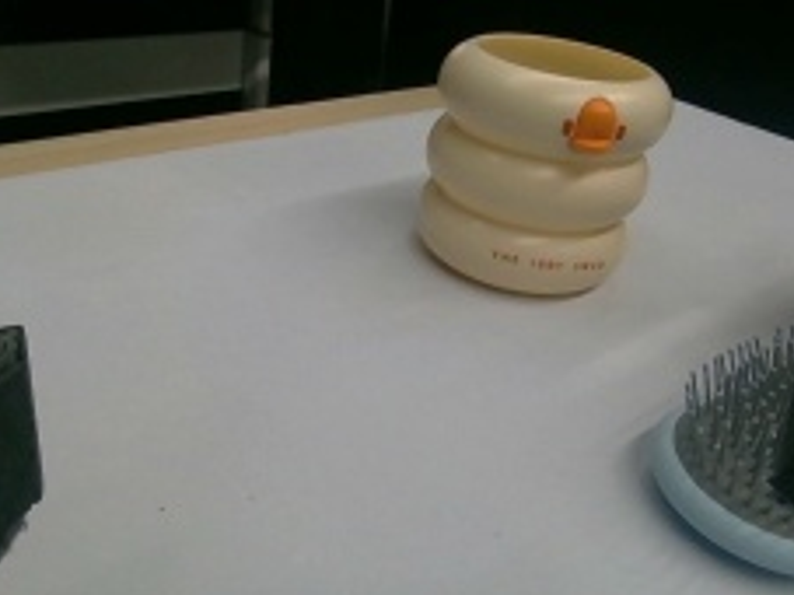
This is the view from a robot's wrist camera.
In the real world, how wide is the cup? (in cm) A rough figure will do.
It measures about 10 cm.

